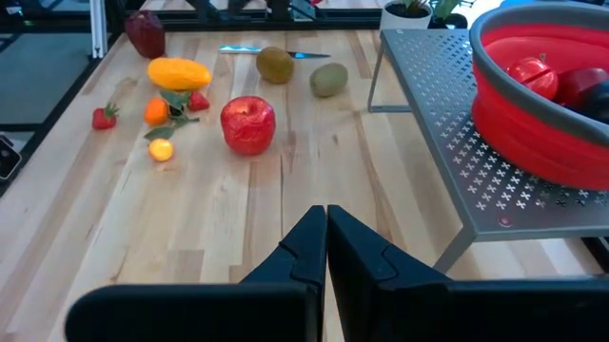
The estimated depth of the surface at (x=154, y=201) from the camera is 39.3 centimetres.
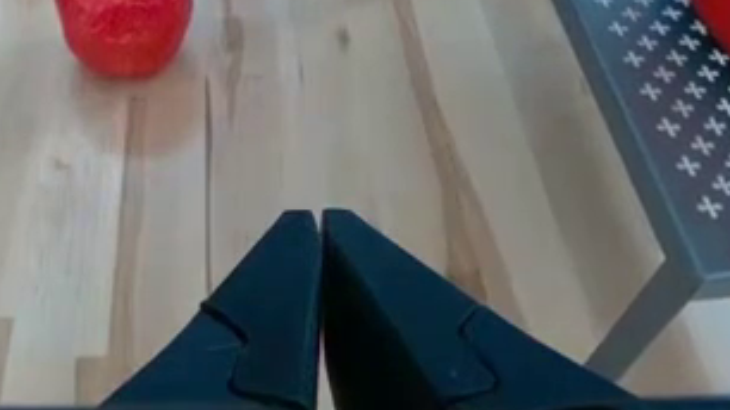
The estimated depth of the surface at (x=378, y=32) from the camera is 47.4 centimetres.
